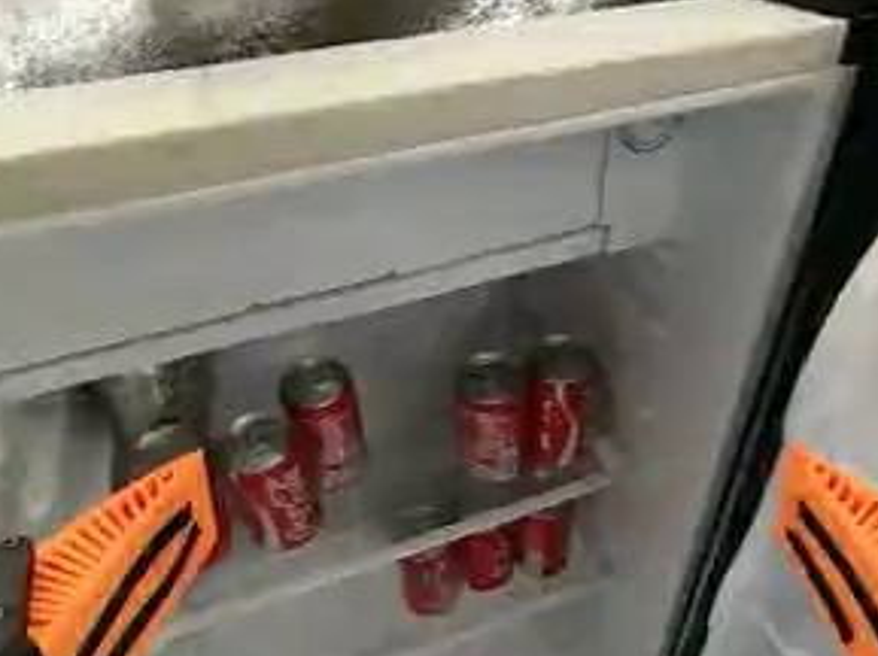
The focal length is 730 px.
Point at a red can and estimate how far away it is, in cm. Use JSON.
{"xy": [265, 472], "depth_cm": 49.5}
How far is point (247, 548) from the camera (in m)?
0.545
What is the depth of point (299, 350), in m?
0.589
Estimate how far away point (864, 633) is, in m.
0.139
